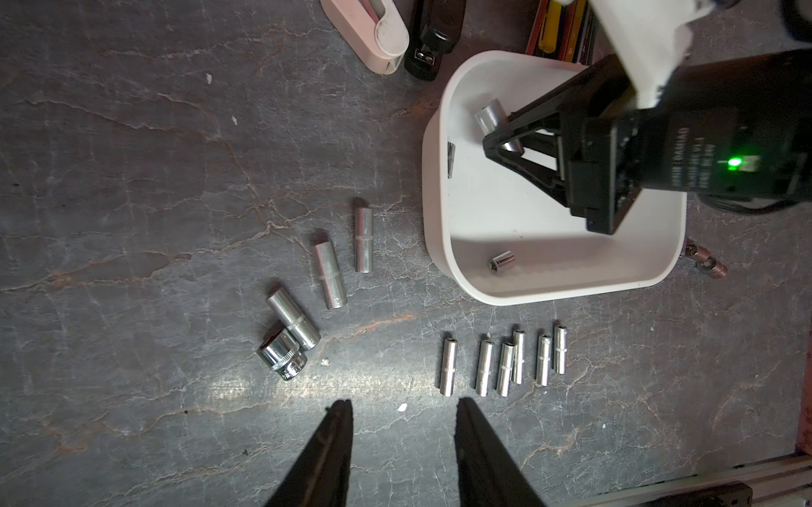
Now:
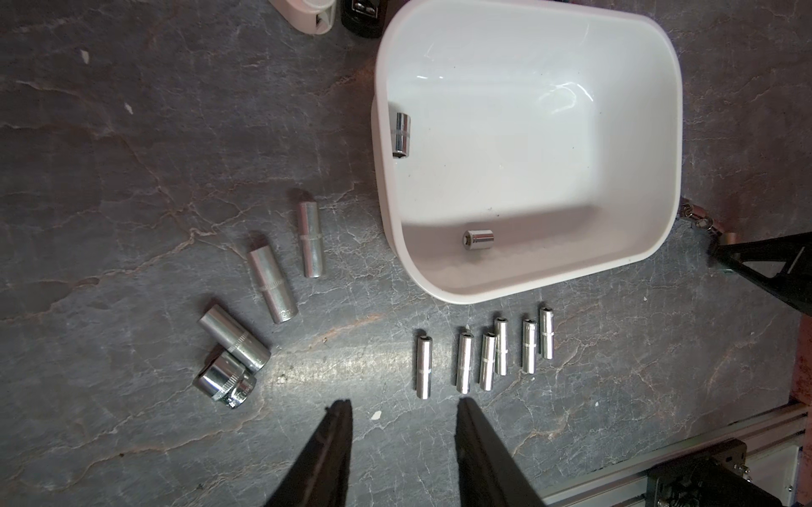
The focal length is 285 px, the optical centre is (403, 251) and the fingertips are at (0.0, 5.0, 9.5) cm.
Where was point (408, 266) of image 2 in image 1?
[452, 266]
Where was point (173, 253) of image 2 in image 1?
[251, 240]
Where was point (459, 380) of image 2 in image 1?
[479, 383]
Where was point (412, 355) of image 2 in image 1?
[438, 355]
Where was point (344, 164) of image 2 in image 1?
[395, 180]
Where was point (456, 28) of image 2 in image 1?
[502, 80]
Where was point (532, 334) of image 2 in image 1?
[546, 348]
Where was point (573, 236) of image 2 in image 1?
[587, 262]
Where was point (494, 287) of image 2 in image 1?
[519, 294]
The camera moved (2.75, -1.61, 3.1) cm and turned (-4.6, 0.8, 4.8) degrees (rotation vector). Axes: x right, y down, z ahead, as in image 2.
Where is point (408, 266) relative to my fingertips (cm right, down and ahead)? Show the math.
Same point in image 1: (452, 266)
Lens distortion: small
Corrected for the turn = (452, 266) rotated by (4.6, -0.8, -4.8) degrees = (448, 239)
Shift in x = 448 − 408 = 40 px
Pixels from centre = 448 − 403 = 45 px
Depth = (focal length × move right − pixels from centre × move ahead) ÷ shift = (285 × 2.75 − 45 × 3.1) ÷ 40 = (783.75 − 139.5) ÷ 40 = 644.25 ÷ 40 = 16.1 cm
Right of the camera = (x − centre x) × depth ÷ focal length = (408 − 403) × 16.1 ÷ 285 = 0.3 cm
Down from the camera = (y − centre y) × depth ÷ focal length = (266 − 251) × 16.1 ÷ 285 = 0.8 cm
From the fingertips = (right, down, depth) − fingertips = (0.3, 0.8, 16.1) − (0.0, 5.0, 9.5) = (0.3, -4.2, 6.6) cm
If I closed now, would that point be between the fingertips? no
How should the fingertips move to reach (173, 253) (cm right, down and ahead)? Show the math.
Same point in image 1: (251, 240)
Lens distortion: small
Corrected for the turn = (251, 240) rotated by (4.6, -0.8, -4.8) degrees = (244, 230)
Shift in x = 244 − 173 = 71 px
Pixels from centre = 244 − 403 = -159 px
Depth = (focal length × move right − pixels from centre × move ahead) ÷ shift = (285 × 2.75 − (-159) × 3.1) ÷ 71 = (783.75 − (-492.9)) ÷ 71 = 1276.65 ÷ 71 = 18.0 cm
Right of the camera = (x − centre x) × depth ÷ focal length = (173 − 403) × 18.0 ÷ 285 = -14.5 cm
Down from the camera = (y − centre y) × depth ÷ focal length = (253 − 251) × 18.0 ÷ 285 = 0.1 cm
From the fingertips = (right, down, depth) − fingertips = (-14.5, 0.1, 18.0) − (0.0, 5.0, 9.5) = (-14.5, -4.9, 8.5) cm
If I closed now, would that point be between the fingertips? no
